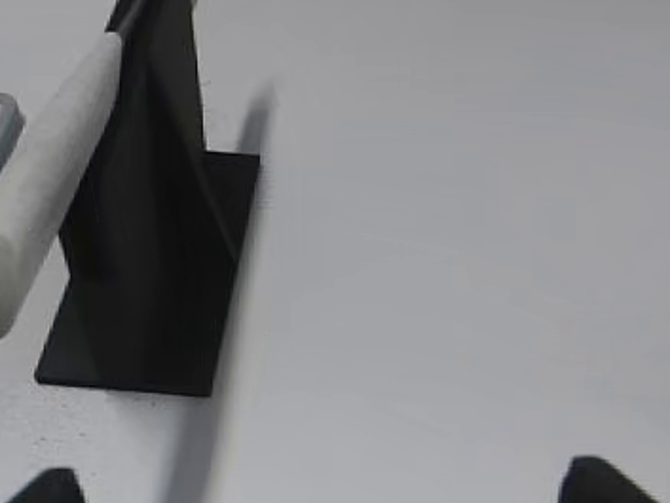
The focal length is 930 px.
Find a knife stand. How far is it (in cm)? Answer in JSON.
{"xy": [152, 211], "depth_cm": 40.0}
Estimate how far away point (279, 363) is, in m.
0.433
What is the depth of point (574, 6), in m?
0.612
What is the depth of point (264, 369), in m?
0.431
